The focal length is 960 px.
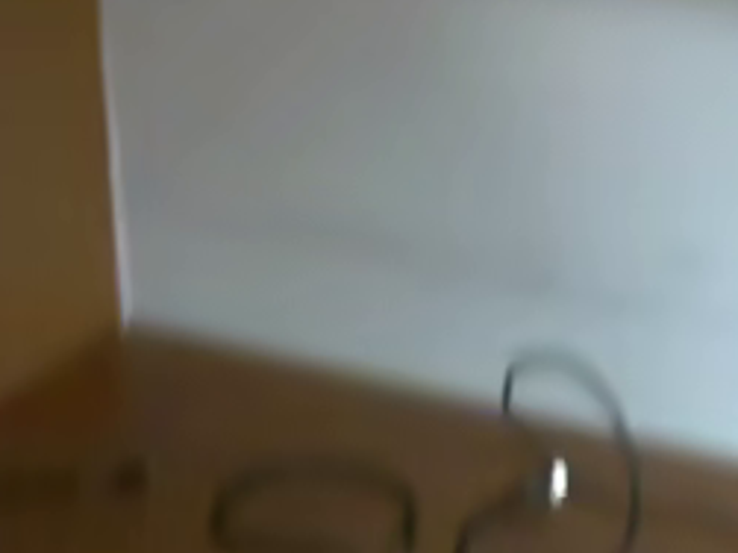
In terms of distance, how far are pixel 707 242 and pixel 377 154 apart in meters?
0.282

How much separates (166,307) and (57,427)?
7.57 inches

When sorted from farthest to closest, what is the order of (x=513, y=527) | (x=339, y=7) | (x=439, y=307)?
(x=439, y=307)
(x=339, y=7)
(x=513, y=527)

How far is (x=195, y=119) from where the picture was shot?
2.870 ft

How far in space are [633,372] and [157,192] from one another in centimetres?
45.6

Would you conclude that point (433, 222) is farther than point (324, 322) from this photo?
No

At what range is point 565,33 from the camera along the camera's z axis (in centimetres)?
71.9

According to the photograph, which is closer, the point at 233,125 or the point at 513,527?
the point at 513,527

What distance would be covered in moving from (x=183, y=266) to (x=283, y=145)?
165mm

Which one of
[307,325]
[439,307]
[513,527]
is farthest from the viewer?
[307,325]

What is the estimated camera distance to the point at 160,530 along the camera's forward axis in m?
0.681

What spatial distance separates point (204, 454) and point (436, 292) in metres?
0.232

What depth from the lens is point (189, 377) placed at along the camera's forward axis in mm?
876

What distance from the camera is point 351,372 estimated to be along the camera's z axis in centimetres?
89.7

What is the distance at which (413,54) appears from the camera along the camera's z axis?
774 mm

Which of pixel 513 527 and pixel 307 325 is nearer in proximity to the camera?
pixel 513 527

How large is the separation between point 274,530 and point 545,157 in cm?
34.9

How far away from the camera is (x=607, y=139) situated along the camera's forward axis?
2.402ft

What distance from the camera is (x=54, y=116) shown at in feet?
2.758

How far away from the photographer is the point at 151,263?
0.947 metres

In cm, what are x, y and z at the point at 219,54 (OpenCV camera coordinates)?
(-12.0, -18.4, 84.4)

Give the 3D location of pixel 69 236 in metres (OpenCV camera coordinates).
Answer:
(-0.251, -0.033, 0.884)

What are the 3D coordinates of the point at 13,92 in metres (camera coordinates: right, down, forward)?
(-0.264, -0.139, 0.797)
